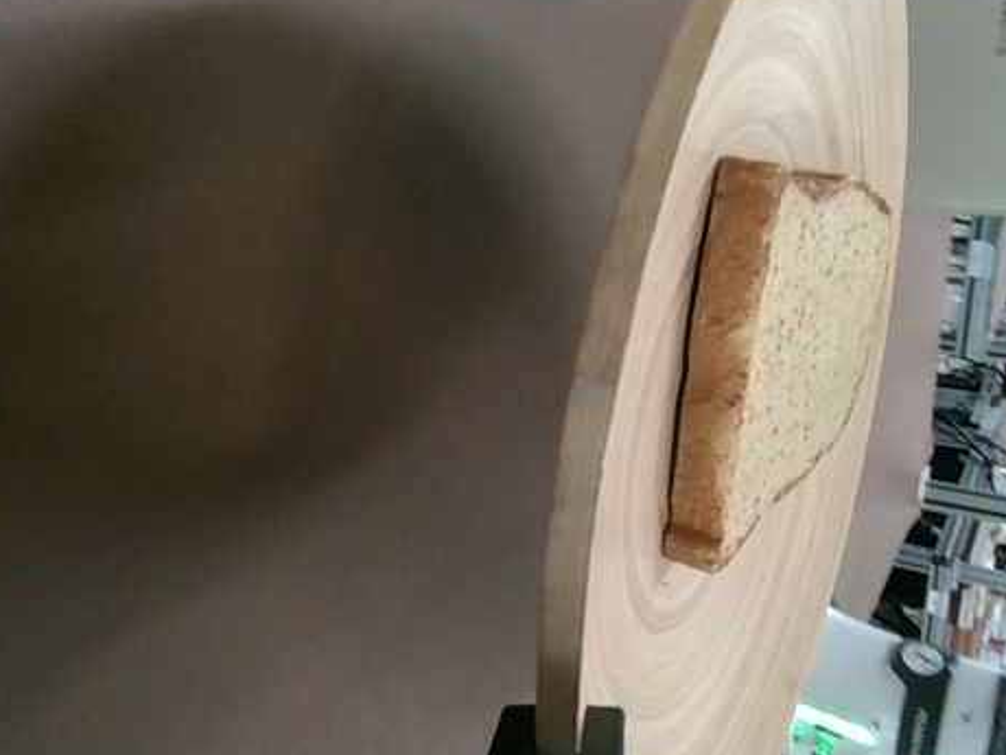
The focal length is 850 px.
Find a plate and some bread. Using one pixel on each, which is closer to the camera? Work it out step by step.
Plate: pixel (781, 570), depth: about 34.1 cm
Bread: pixel (781, 353), depth: about 22.5 cm
Comparison: 22.5 < 34.1
Closer to the camera: bread
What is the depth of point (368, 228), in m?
0.26
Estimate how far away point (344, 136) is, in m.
0.24
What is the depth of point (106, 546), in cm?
20.3
